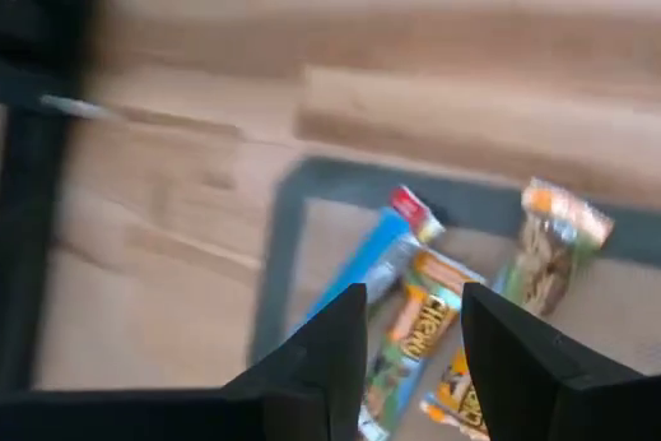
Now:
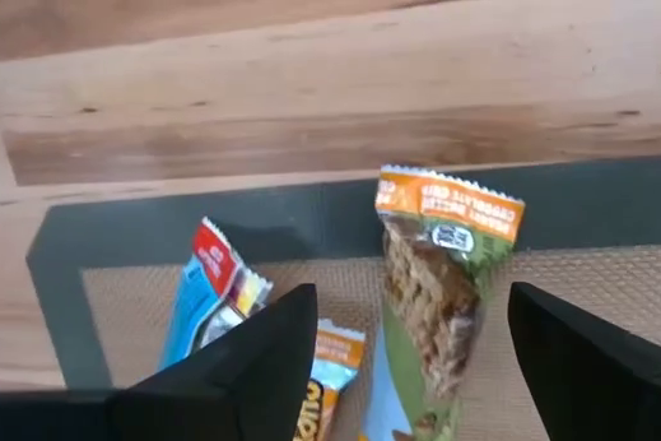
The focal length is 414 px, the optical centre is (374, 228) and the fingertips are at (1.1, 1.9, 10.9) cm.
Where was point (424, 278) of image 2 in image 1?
[542, 244]
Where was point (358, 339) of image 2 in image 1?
[479, 281]
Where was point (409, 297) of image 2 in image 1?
[530, 253]
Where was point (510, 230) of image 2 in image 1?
[601, 235]
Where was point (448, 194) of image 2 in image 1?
[568, 206]
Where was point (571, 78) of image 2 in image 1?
out of view
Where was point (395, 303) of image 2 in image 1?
[520, 255]
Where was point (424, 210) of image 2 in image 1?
[552, 211]
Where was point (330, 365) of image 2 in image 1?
[453, 294]
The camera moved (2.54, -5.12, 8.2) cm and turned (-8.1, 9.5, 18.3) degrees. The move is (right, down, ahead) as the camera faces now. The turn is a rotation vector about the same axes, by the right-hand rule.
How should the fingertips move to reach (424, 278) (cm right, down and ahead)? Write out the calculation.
Same point in image 1: (542, 244)
Lens distortion: small
Corrected for the turn = (542, 244) rotated by (8.1, -9.5, -18.3) degrees = (457, 146)
Parallax in y = 146 − 278 = -132 px
Pixels from centre = 146 − 228 = -82 px
Depth = (focal length × move down − pixels from centre × move ahead) / parallax = (414 × (-5.12) − (-82) × 8.2) / (-132) = (-2119.68 − (-672.4)) / (-132) = -1447.28 / (-132) = 11.0 cm
Right of the camera = (x − centre x) × depth / focal length = (424 − 374) × 11.0 / 414 = 1.3 cm
Down from the camera = (y − centre y) × depth / focal length = (278 − 228) × 11.0 / 414 = 1.3 cm
From the fingertips = (right, down, depth) − fingertips = (1.3, 1.3, 11.0) − (1.1, 1.9, 10.9) = (0.2, -0.6, 0.1) cm
Between the fingers? yes
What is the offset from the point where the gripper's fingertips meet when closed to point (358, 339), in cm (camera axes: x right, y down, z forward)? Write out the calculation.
Same point in image 1: (479, 281)
Lens distortion: small
Corrected for the turn = (479, 281) rotated by (8.1, -9.5, -18.3) degrees = (411, 199)
Parallax in y = 199 − 339 = -140 px
Pixels from centre = 199 − 228 = -29 px
Depth = (focal length × move down − pixels from centre × move ahead) / parallax = (414 × (-5.12) − (-29) × 8.2) / (-140) = (-2119.68 − (-237.8)) / (-140) = -1881.88 / (-140) = 13.4 cm
Right of the camera = (x − centre x) × depth / focal length = (358 − 374) × 13.4 / 414 = -0.5 cm
Down from the camera = (y − centre y) × depth / focal length = (339 − 228) × 13.4 / 414 = 3.6 cm
From the fingertips = (right, down, depth) − fingertips = (-0.5, 3.6, 13.4) − (1.1, 1.9, 10.9) = (-1.6, 1.7, 2.5) cm
Between the fingers? no
